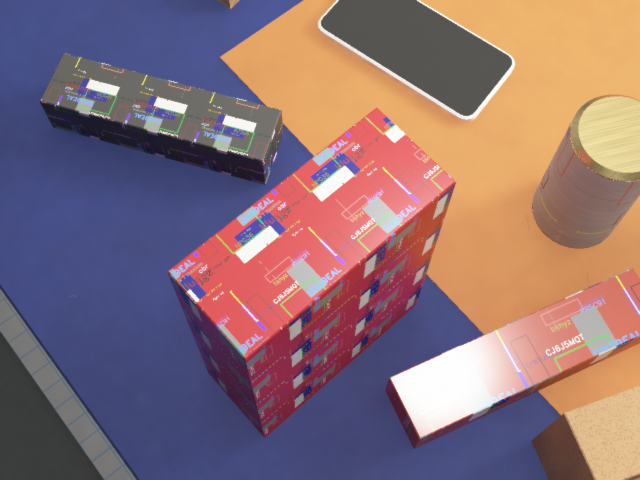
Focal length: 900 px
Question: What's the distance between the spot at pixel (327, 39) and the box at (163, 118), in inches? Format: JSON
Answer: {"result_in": 6.6}

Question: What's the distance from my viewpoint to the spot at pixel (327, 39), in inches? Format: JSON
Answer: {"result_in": 30.2}

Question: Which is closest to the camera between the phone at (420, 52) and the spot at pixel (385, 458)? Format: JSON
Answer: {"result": "spot at pixel (385, 458)"}

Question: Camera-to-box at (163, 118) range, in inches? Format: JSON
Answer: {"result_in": 27.2}

